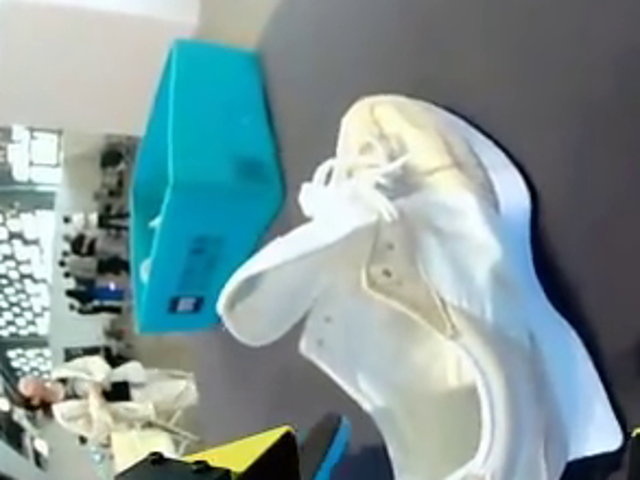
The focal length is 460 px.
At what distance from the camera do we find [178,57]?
1.985ft

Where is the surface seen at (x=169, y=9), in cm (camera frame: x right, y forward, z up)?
(-196.3, 478.0, 264.3)

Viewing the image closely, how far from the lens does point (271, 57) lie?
2.089ft

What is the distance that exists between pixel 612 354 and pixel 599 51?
174 mm

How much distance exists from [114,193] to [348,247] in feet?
25.421

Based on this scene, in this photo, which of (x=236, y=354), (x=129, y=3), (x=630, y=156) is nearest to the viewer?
(x=630, y=156)

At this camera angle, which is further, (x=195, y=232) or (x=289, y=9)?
(x=289, y=9)

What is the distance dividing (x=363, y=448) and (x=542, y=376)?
0.826ft

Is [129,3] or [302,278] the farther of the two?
[129,3]

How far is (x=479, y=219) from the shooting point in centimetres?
23.0

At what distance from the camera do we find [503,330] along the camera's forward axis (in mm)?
188

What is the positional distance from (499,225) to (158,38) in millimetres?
5550

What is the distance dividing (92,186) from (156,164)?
7.020 meters

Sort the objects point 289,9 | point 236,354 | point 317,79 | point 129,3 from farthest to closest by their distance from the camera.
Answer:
point 129,3 > point 236,354 > point 289,9 > point 317,79

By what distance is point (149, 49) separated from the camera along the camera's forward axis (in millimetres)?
4877

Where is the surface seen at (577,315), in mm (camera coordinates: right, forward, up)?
(139, 219, -41)

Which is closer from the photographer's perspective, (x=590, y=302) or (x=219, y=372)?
(x=590, y=302)

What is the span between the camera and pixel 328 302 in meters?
0.248

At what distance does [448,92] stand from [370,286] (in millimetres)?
195

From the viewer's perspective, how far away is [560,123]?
235 millimetres

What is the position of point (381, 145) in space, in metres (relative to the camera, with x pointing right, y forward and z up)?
(0.035, 0.267, 0.056)

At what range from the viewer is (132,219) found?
842mm

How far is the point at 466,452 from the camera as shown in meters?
0.205
